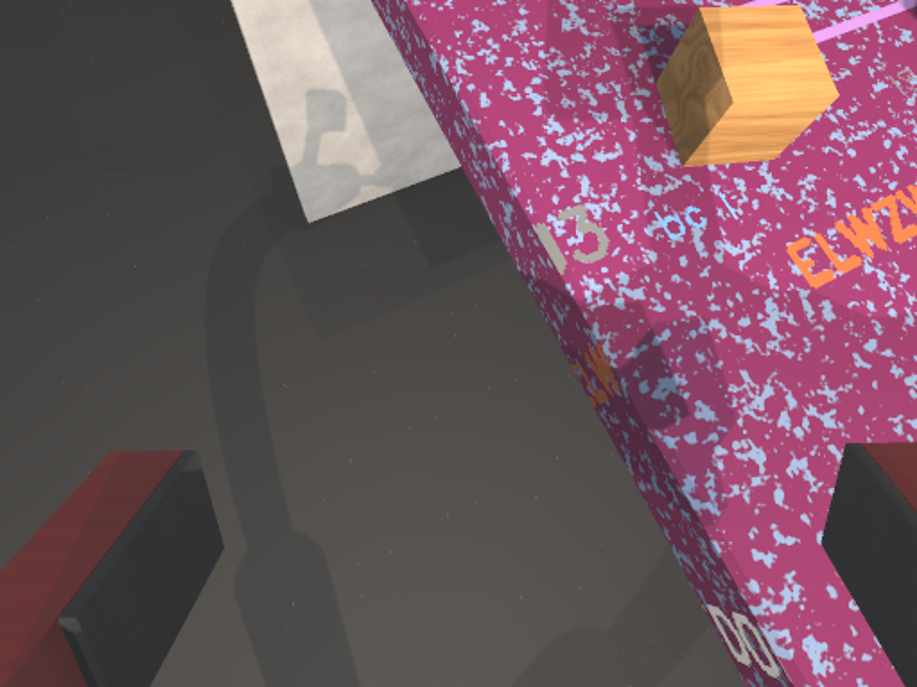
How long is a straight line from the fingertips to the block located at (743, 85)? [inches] About 4.1in.
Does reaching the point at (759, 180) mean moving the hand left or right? Right.
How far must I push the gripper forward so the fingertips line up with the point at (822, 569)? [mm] About 22mm.
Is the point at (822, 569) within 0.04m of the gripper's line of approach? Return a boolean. False
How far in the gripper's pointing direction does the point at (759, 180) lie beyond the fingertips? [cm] About 9.0cm.
